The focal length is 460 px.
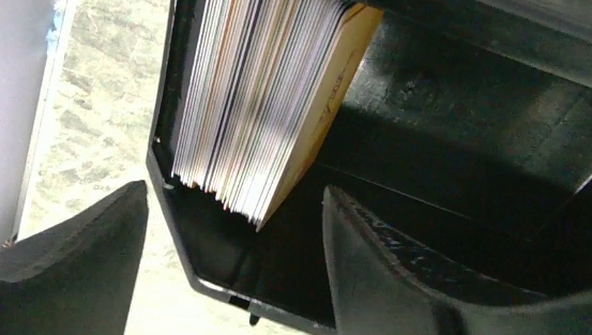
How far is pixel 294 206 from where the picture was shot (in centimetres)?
18.6

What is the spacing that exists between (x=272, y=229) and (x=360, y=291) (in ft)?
0.24

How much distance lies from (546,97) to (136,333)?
0.32 m

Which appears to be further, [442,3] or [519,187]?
[519,187]

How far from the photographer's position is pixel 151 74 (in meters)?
0.20

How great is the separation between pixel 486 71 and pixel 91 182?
20.6cm

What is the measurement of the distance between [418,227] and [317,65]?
10.7 cm

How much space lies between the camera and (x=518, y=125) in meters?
0.18

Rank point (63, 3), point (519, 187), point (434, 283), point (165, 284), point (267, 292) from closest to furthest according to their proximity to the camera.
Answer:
1. point (434, 283)
2. point (267, 292)
3. point (519, 187)
4. point (63, 3)
5. point (165, 284)

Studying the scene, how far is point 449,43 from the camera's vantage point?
16.6 centimetres

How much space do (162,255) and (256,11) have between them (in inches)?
8.07

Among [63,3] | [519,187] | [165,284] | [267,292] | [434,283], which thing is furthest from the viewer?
[165,284]

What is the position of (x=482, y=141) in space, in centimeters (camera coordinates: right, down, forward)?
(7.3, -1.0, 18.8)

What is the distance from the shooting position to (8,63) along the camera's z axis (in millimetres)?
214

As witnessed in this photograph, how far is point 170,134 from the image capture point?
0.515 feet

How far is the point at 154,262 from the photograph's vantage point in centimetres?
28.9

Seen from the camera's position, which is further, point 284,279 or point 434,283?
point 284,279

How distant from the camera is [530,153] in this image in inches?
7.38

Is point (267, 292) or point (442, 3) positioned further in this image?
point (267, 292)

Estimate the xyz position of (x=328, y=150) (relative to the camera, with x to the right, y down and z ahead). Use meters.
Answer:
(0.014, -0.008, 0.204)

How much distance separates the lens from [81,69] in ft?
0.67

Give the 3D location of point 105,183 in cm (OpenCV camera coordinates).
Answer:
(-10.7, 0.9, 25.2)

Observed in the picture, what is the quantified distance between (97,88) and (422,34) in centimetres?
14.6
